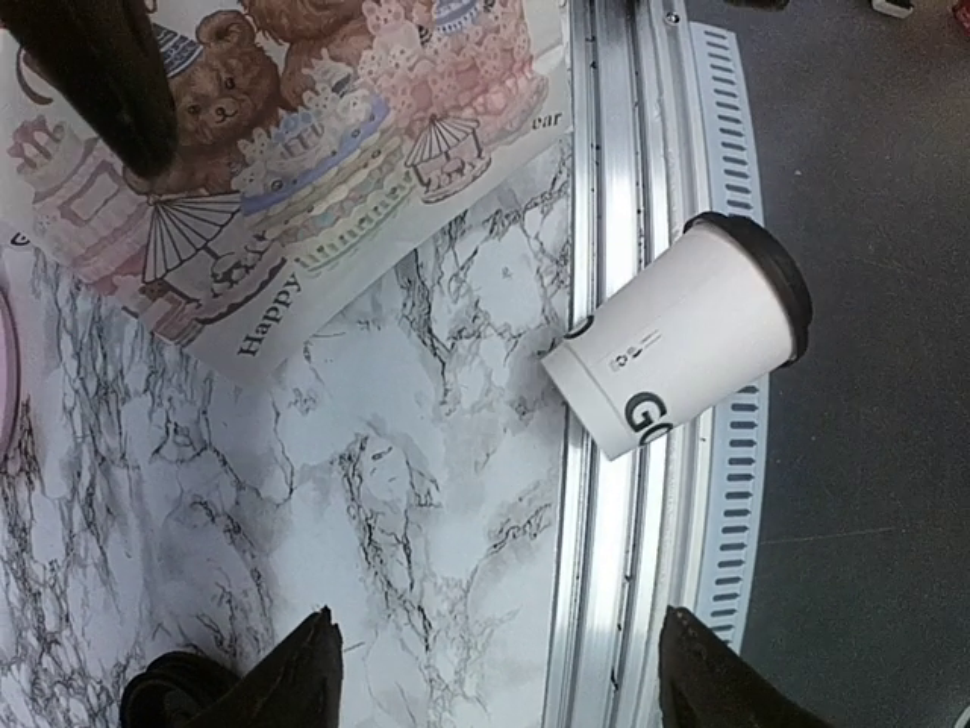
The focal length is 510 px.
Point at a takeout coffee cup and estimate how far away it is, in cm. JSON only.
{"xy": [716, 314], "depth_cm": 20.2}
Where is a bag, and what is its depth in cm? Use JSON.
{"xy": [344, 125], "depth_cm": 14.9}
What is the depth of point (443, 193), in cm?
21.0
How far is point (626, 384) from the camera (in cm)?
21.9
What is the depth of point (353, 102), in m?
0.145
